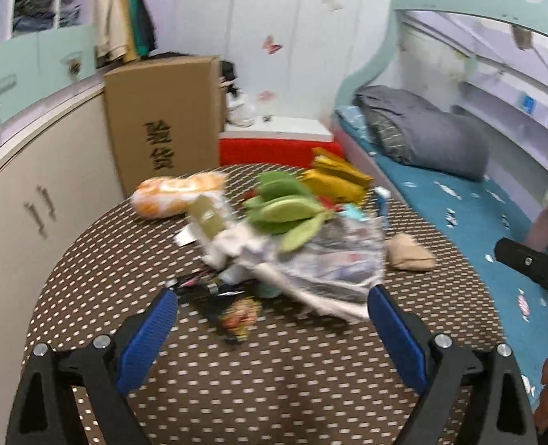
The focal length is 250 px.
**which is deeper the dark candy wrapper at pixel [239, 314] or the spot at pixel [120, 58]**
The spot at pixel [120, 58].

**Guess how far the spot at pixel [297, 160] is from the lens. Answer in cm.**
Approx. 144.8 centimetres.

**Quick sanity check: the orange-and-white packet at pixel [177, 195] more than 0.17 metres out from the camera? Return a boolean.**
True

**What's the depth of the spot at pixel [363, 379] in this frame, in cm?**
Approx. 17.3 centimetres.

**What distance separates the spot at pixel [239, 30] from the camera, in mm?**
Approx. 1155 millimetres.

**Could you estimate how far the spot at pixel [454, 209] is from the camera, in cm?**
Approx. 93.2 centimetres.

